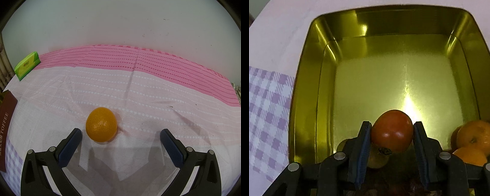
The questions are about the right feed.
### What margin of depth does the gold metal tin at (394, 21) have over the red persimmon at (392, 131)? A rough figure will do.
6 cm more distance.

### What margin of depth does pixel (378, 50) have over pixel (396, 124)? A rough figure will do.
7 cm more distance.

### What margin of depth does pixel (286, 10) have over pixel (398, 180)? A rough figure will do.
11 cm more distance.

